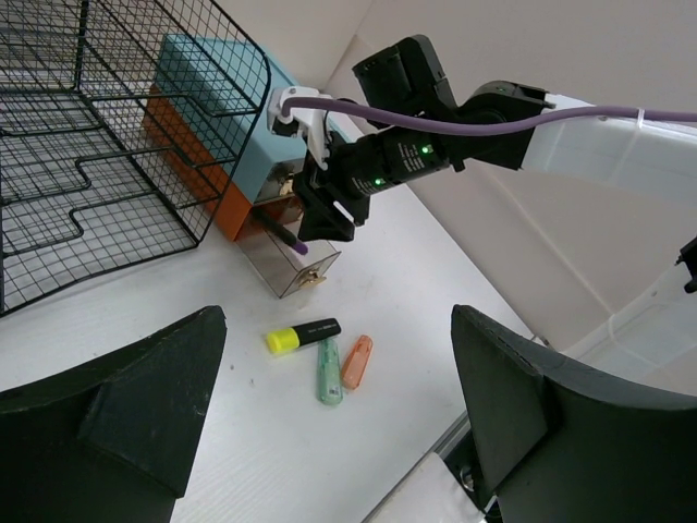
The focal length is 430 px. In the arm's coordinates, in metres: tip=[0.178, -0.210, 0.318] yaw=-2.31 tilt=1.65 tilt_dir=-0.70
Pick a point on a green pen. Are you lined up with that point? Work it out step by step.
Green pen: at (330, 392)
Where the gripper would land, going straight down: (155, 521)
Gap right in the image ~ 0.150 m
Gap up in the image ~ 0.147 m
Image right, in the arm's axes = (cos(yaw), sin(yaw)) = (cos(-2.31), sin(-2.31)) = (-0.674, -0.739)
Image up, in the arm's axes = (-sin(yaw), cos(yaw)) = (0.739, -0.674)
Move = gap right * image right + gap up * image up = 0.150 * (-0.674, -0.739) + 0.147 * (0.739, -0.674) = (0.008, -0.210) m
Goal = tip + move = (0.178, -0.210) + (0.008, -0.210) = (0.186, -0.420) m
Length of the move = sqrt(0.008**2 + (-0.210)**2) = 0.210 m
Lined up (within 0.02 m)? 0.210 >= 0.02, so no
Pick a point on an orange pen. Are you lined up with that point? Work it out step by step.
Orange pen: at (354, 365)
Where the gripper would land, going straight down: (155, 521)
Gap right in the image ~ 0.183 m
Gap up in the image ~ 0.193 m
Image right, in the arm's axes = (cos(yaw), sin(yaw)) = (cos(-2.31), sin(-2.31)) = (-0.674, -0.739)
Image up, in the arm's axes = (-sin(yaw), cos(yaw)) = (0.739, -0.674)
Move = gap right * image right + gap up * image up = 0.183 * (-0.674, -0.739) + 0.193 * (0.739, -0.674) = (0.019, -0.265) m
Goal = tip + move = (0.178, -0.210) + (0.019, -0.265) = (0.197, -0.475) m
Length of the move = sqrt(0.019**2 + (-0.265)**2) = 0.266 m
Lined up (within 0.02 m)? 0.266 >= 0.02, so no
